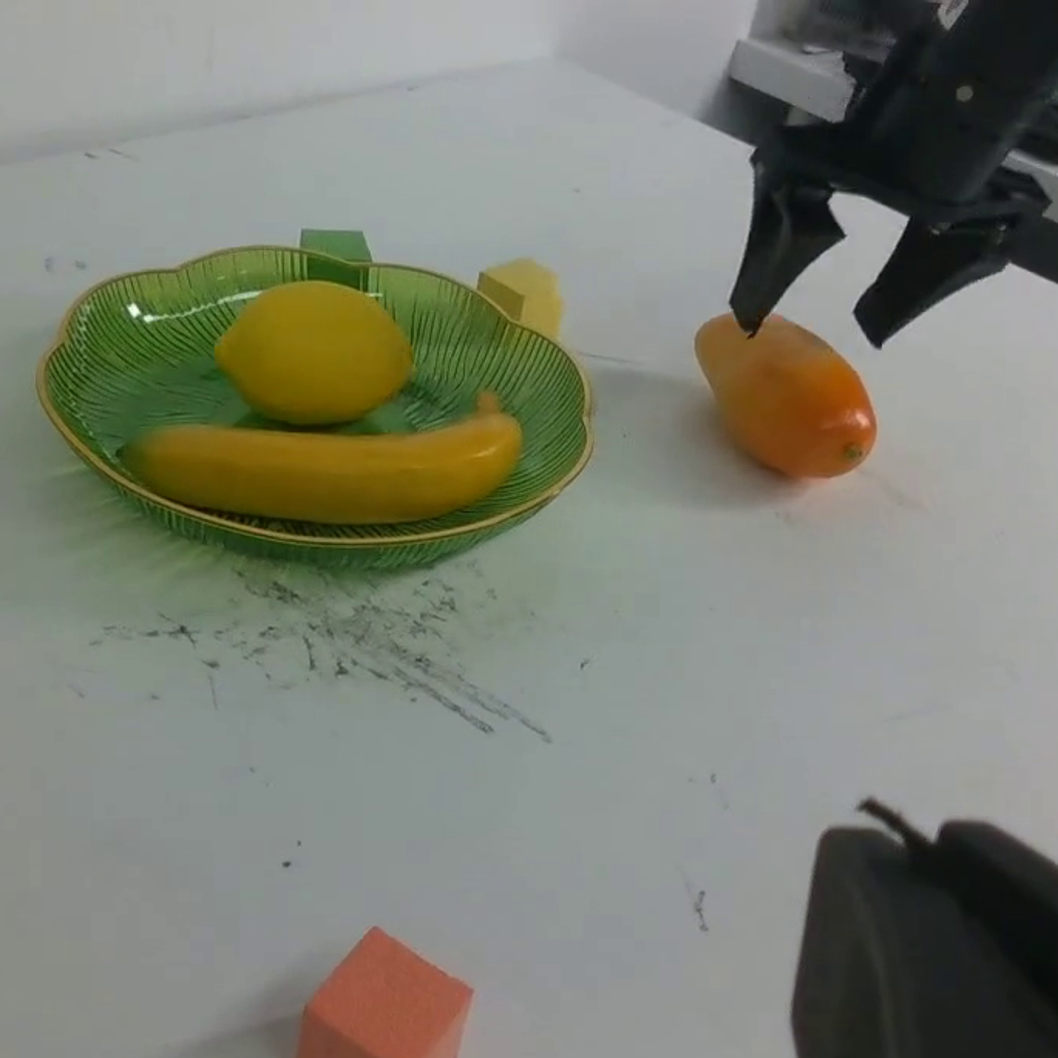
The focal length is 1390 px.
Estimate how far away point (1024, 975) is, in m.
0.089
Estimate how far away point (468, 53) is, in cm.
109.2
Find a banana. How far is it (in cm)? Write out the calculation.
Location: (305, 476)
Endpoints: (150, 488), (521, 449)
Apparent span = √((521 - 150)² + (488 - 449)²) = 373 px
Actual span ≈ 15.9 cm
Depth = focal length · actual span / apparent span = 1390 · 15.9 / 373 = 59.3 cm
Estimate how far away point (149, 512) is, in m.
0.582
